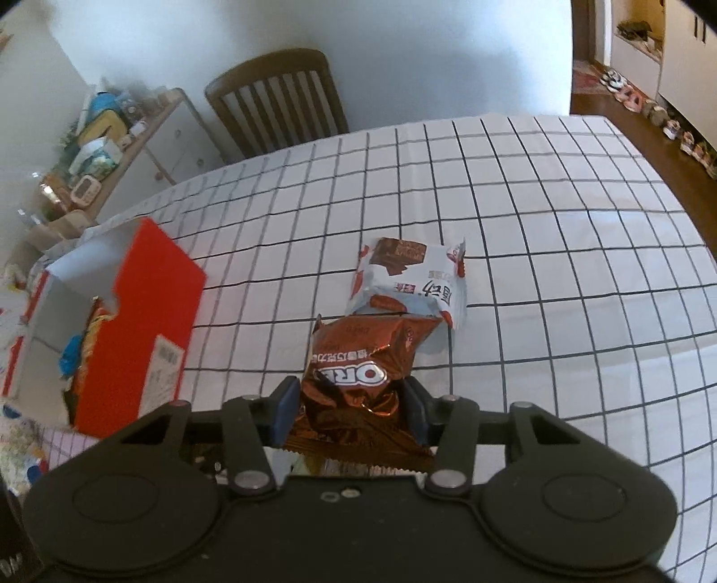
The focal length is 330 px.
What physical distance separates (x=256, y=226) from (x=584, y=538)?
385 millimetres

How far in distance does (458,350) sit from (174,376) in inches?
9.97

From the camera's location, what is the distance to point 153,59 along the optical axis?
2.342 ft

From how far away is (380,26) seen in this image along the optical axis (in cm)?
68.8

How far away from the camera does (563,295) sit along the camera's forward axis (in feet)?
0.735

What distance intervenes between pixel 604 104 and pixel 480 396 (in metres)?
2.359

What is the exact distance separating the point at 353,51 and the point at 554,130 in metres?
0.736

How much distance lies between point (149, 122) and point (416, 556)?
1143 millimetres

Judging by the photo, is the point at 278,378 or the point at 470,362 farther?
the point at 278,378

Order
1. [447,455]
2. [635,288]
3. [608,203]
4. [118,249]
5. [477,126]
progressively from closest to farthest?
[447,455], [635,288], [608,203], [118,249], [477,126]

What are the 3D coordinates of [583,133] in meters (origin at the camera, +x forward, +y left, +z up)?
(0.301, -0.288, 0.215)

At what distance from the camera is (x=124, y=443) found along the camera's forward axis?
62mm

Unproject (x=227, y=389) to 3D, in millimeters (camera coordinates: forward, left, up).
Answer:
(270, 108, -72)

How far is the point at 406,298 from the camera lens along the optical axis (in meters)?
0.236

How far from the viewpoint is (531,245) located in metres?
0.253

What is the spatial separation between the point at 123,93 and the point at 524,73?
1.324 meters

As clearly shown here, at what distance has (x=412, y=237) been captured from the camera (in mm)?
293

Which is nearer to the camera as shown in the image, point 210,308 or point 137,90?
point 210,308

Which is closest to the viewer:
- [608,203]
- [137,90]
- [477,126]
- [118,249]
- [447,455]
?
[447,455]

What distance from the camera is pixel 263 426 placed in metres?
0.089

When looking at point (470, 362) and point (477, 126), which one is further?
point (477, 126)

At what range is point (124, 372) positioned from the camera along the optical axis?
223mm

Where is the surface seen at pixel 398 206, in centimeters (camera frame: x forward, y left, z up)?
(31.7, -4.5, 9.7)
